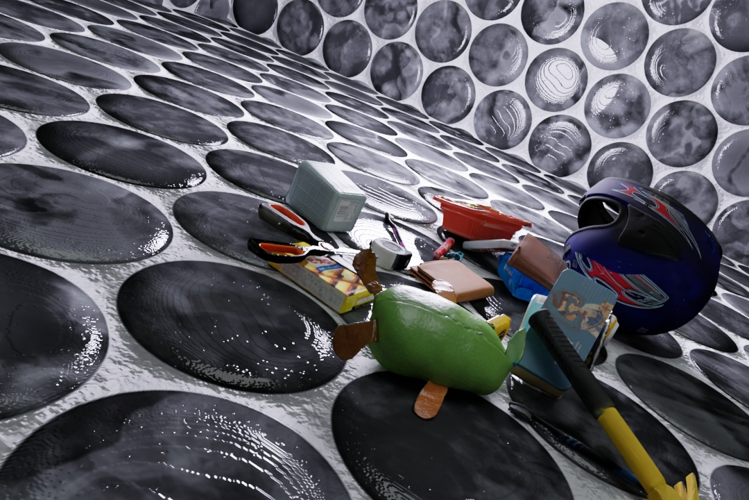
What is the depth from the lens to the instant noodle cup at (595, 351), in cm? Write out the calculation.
Opposite edges: (524, 314), (606, 344)
True size across the view ≈ 13.5 cm
Size in pixels = sqrt((606 - 524)^2 + (344 - 314)^2) = 87 px
Focal length ≈ 640 px
Depth = focal length * true size / size in pixels = 640 * 13.5 / 87 = 99.3 cm
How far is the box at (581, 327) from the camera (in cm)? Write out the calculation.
Opposite edges: (587, 277), (530, 385)
True size across the view ≈ 16.9 cm
Size in pixels = sqrt((587 - 530)^2 + (385 - 277)^2) = 122 px
Depth = focal length * true size / size in pixels = 640 * 16.9 / 122 = 88.7 cm
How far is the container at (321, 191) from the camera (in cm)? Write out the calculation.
Opposite edges: (292, 181), (361, 211)
True size across the view ≈ 13.5 cm
Size in pixels = sqrt((361 - 292)^2 + (211 - 181)^2) = 75 px
Depth = focal length * true size / size in pixels = 640 * 13.5 / 75 = 115.2 cm
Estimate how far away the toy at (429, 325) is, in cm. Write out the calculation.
Opposite edges: (352, 264), (524, 348)
True size across the view ≈ 23.4 cm
Size in pixels = sqrt((524 - 352)^2 + (348 - 264)^2) = 191 px
Depth = focal length * true size / size in pixels = 640 * 23.4 / 191 = 78.4 cm
